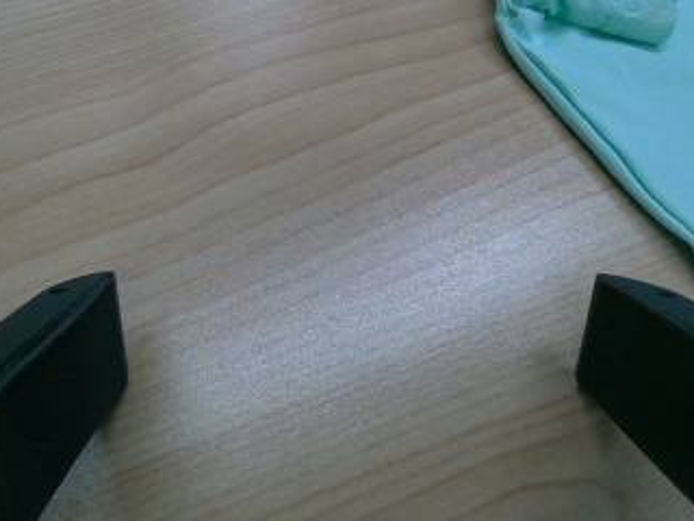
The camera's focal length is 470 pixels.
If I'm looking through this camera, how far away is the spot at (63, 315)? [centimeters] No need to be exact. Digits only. 7
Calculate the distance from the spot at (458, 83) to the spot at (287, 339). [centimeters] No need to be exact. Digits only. 9
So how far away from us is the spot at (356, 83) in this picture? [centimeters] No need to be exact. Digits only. 14
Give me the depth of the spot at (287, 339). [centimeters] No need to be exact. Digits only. 10
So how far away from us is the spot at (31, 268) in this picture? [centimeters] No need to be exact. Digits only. 10
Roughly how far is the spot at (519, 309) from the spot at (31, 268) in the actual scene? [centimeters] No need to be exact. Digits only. 11
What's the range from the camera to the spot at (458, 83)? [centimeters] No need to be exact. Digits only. 14
